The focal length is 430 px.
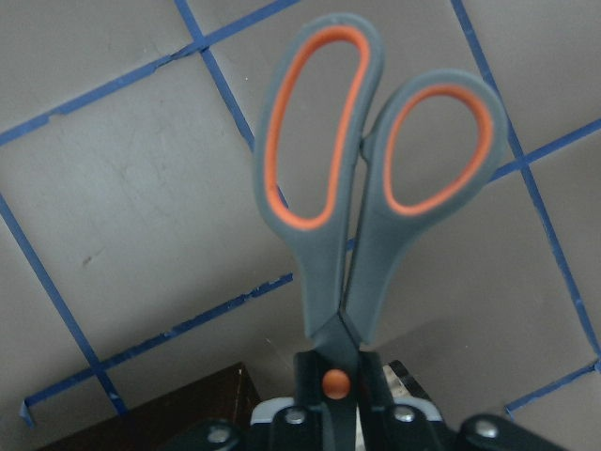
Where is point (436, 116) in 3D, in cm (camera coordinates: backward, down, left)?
(-42.7, -10.7, -12.9)

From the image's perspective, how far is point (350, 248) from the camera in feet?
1.376

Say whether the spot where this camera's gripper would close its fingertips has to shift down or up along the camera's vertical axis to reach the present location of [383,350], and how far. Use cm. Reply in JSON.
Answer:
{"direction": "down", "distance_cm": 7.5}

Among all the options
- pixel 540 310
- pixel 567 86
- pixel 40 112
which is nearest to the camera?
pixel 40 112

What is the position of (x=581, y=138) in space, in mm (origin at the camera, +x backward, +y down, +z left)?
(-442, -88, -283)

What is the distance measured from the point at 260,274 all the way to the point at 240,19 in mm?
244

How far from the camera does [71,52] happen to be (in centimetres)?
39.6

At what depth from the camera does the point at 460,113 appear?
0.429 metres

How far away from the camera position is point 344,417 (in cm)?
14.6

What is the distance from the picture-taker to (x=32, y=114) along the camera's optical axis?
0.401 meters

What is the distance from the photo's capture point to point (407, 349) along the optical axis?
18.11 inches

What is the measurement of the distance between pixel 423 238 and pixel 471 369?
0.156m

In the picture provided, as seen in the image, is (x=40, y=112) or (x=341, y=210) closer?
(x=341, y=210)

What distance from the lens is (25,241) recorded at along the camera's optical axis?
0.415 m

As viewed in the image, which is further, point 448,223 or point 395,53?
point 448,223

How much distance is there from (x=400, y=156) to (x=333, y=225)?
1.023 ft

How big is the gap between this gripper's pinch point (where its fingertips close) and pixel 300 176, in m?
0.288

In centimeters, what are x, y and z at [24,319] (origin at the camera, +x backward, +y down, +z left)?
(-42.4, 9.3, 27.5)

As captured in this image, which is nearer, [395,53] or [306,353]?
[306,353]

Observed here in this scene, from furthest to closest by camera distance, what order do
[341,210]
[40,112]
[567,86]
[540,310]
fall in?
[540,310] → [567,86] → [40,112] → [341,210]

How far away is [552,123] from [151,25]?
401 millimetres

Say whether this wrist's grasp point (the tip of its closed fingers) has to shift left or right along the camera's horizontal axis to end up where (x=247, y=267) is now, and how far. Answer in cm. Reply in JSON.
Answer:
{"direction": "left", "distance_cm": 6.9}

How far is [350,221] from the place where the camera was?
1.402 feet

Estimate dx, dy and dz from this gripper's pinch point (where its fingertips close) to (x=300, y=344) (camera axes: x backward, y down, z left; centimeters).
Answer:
(-28.9, 6.5, 1.7)

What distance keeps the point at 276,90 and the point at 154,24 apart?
319 millimetres

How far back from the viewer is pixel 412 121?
1.399 feet

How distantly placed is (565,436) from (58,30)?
0.673 meters
